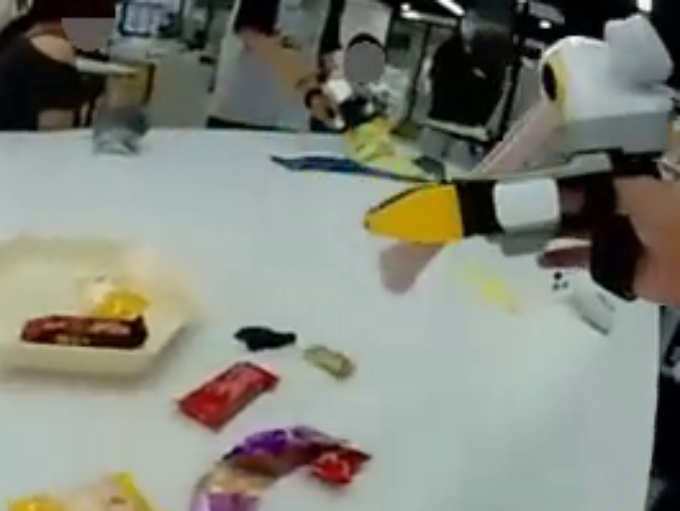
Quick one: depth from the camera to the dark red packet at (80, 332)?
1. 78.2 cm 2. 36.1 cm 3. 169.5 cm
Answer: 2
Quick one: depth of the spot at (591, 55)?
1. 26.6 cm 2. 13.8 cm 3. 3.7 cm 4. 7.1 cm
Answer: 1
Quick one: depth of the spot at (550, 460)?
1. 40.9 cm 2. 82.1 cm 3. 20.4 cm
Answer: 1
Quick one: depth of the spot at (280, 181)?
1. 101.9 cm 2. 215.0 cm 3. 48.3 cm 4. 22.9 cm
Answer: 1
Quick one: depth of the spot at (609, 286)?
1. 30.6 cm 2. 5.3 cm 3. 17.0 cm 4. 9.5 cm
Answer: 1
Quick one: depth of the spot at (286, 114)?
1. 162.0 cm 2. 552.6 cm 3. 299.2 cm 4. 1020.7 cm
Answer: 1
